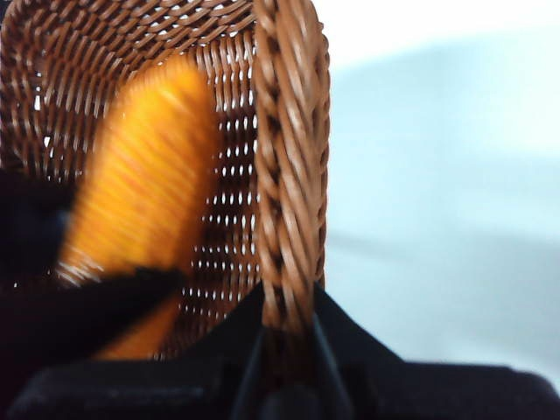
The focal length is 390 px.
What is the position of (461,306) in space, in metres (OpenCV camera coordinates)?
(0.110, 0.062, 0.249)

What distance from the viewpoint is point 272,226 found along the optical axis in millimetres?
103

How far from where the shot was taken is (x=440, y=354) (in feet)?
0.82

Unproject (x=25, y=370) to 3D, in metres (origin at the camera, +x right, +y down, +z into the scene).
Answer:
(-0.088, 0.055, 0.133)

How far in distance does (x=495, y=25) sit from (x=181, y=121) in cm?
24.9

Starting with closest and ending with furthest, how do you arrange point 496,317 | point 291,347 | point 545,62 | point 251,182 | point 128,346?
point 291,347
point 128,346
point 251,182
point 496,317
point 545,62

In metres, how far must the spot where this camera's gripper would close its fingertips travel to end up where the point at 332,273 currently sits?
0.19

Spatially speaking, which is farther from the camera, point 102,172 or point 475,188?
point 475,188

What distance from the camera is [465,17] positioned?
30.9 cm

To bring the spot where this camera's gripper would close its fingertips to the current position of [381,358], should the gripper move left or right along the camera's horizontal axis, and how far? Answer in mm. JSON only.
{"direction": "right", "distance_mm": 18}

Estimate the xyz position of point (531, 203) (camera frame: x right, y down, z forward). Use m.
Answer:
(0.151, -0.003, 0.245)

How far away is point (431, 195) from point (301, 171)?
0.20 meters

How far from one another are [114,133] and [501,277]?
0.764 ft

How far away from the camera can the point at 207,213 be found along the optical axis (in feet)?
0.69

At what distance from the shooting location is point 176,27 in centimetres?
21.1

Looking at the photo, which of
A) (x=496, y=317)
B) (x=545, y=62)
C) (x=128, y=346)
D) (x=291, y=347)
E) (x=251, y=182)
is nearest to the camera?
(x=291, y=347)

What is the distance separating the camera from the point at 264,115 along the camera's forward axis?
104 millimetres

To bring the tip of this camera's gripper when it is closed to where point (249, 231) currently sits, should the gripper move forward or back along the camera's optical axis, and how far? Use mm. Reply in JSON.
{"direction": "forward", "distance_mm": 74}

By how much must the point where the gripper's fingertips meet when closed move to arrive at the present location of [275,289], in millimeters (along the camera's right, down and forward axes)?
(-4, -8, -19)

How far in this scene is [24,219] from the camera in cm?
22.0

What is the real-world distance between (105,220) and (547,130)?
26.5cm

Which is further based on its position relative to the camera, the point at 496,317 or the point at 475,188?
the point at 475,188

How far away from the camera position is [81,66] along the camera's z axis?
0.24 metres

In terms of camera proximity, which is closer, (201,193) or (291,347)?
(291,347)

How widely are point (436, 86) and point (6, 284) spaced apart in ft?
1.03

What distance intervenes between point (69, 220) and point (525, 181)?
0.917 feet

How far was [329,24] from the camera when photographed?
0.39 meters
